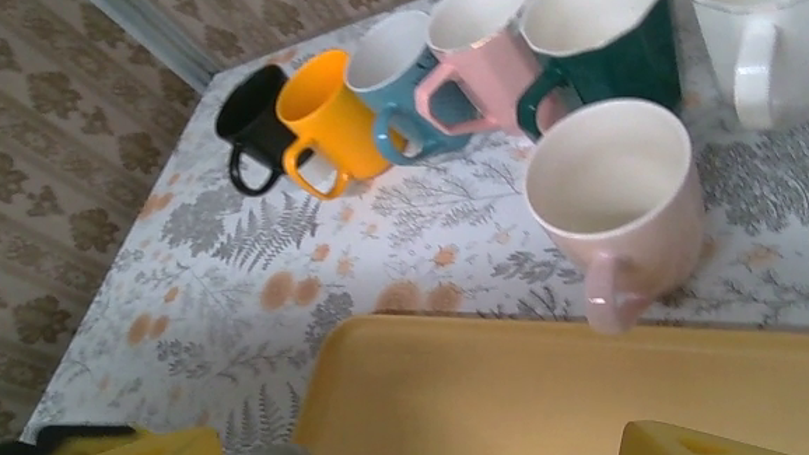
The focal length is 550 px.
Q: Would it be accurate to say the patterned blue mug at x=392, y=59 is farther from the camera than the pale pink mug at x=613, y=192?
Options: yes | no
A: yes
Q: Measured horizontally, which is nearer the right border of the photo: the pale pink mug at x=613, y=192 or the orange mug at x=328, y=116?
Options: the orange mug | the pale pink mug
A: the pale pink mug
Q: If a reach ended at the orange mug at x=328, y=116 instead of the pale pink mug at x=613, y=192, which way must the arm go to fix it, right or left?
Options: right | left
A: right
